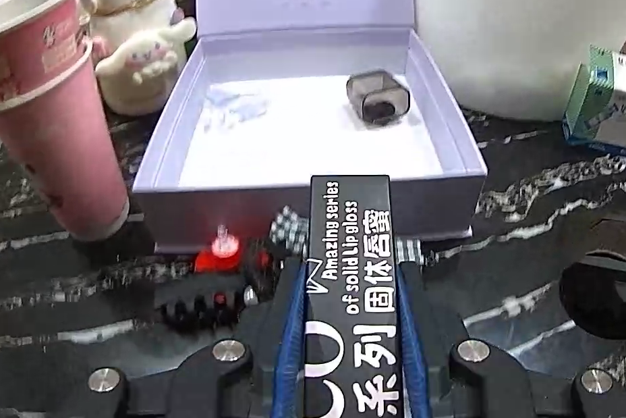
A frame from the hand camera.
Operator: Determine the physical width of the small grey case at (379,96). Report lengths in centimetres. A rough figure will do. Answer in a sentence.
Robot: To fit around the small grey case at (379,96), the fingers should spread 5 cm.
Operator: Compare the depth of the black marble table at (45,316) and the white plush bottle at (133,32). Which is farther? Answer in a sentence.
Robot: Checking the black marble table at (45,316) against the white plush bottle at (133,32), the farther from the camera turns out to be the white plush bottle.
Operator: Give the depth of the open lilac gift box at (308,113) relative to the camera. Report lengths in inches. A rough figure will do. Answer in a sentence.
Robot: The camera is separated from the open lilac gift box at (308,113) by 15 in.
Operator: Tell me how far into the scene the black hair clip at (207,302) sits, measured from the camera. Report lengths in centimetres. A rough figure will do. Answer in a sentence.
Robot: Seen from the camera, the black hair clip at (207,302) lies at a depth of 22 cm.
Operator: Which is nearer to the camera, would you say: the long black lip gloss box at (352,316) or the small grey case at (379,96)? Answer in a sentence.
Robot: Of the long black lip gloss box at (352,316) and the small grey case at (379,96), the camera is closer to the long black lip gloss box.
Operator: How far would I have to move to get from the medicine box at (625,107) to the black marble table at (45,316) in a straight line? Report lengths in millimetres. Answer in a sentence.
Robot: The direct distance between the medicine box at (625,107) and the black marble table at (45,316) works out to 502 mm.
